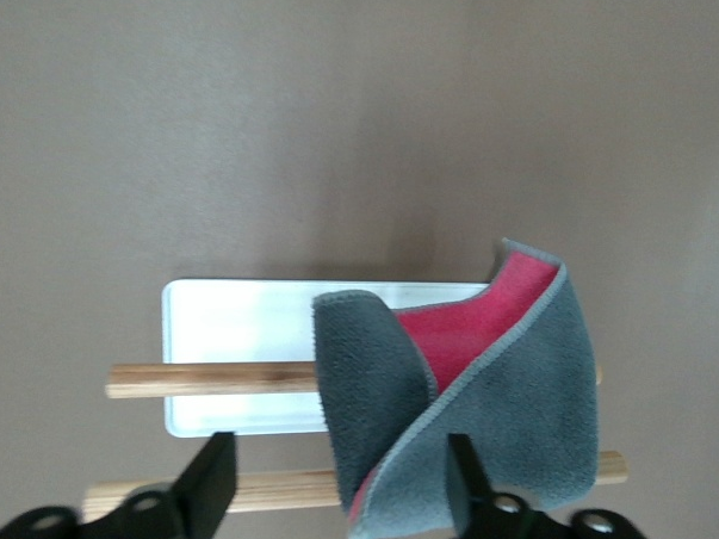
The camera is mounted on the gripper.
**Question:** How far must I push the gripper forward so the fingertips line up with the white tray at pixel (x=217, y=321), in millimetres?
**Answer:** Approx. 140 mm

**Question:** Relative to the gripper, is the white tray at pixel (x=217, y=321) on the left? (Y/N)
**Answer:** Y

